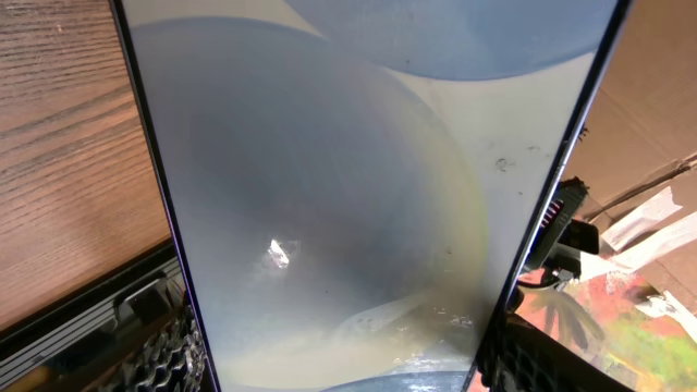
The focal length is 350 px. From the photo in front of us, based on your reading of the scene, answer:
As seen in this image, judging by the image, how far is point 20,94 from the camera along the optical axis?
13.0cm

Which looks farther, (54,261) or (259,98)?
(54,261)

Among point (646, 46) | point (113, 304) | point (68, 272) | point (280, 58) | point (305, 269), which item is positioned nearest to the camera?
point (280, 58)

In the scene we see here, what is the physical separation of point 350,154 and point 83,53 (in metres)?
0.132

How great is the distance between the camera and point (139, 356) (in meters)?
0.065

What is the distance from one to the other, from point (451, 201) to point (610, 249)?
0.974 metres

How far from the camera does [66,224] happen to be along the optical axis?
208 millimetres

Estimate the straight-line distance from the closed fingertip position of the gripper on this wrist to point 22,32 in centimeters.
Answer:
13.9

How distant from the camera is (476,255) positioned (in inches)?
2.97

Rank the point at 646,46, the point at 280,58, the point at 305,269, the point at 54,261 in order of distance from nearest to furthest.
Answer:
the point at 280,58 → the point at 305,269 → the point at 54,261 → the point at 646,46

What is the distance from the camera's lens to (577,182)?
0.788 feet

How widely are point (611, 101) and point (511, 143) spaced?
831 millimetres

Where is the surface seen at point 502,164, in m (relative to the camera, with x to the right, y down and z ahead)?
(0.029, -0.006, 0.066)

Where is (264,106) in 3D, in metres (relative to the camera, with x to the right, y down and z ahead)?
(-0.015, -0.016, 0.062)

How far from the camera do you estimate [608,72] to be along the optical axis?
685 mm

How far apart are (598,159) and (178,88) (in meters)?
0.908

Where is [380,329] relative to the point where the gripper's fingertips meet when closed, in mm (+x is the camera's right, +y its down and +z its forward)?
(9, -1, -7)

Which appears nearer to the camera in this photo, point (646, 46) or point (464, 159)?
point (464, 159)

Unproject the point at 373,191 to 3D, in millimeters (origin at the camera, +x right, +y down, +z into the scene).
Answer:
(5, -1, 70)

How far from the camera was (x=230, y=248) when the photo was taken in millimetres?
76

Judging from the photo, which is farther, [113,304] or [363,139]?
[113,304]

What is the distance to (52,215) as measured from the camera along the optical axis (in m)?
0.193

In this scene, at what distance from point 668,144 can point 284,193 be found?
0.881 metres

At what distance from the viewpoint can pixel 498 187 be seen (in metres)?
0.068

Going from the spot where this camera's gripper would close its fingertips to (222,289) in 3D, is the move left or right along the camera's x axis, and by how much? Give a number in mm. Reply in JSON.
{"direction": "left", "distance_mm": 28}

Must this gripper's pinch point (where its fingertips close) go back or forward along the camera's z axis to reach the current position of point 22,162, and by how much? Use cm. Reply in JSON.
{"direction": "forward", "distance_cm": 5.8}

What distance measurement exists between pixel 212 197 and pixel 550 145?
65mm
